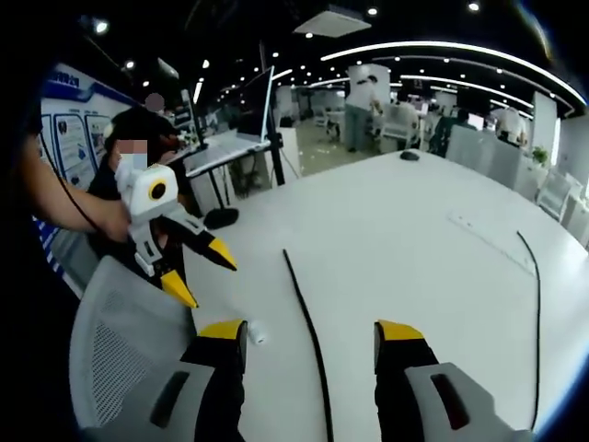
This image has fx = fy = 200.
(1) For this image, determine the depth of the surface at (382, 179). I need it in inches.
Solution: 23.8 inches.
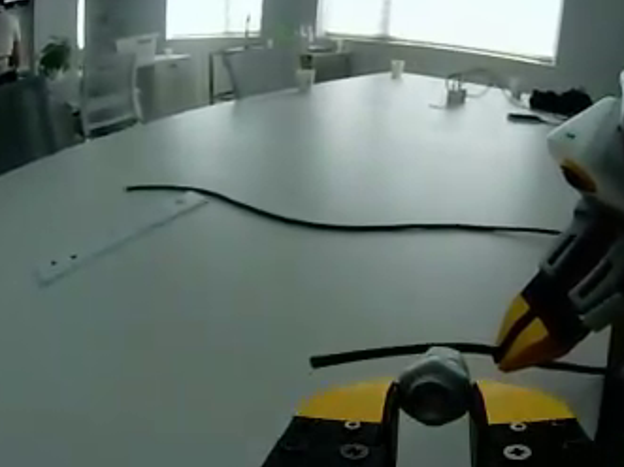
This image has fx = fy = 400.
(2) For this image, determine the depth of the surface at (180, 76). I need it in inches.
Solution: 132.1 inches.
